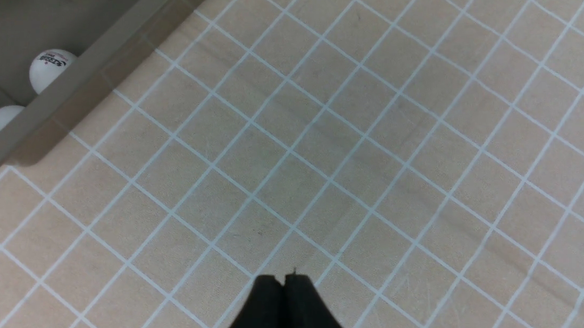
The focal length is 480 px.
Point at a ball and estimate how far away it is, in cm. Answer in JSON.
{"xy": [53, 60], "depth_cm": 32.7}
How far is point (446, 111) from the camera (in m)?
0.382
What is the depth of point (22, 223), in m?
0.344
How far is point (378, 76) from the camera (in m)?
0.387
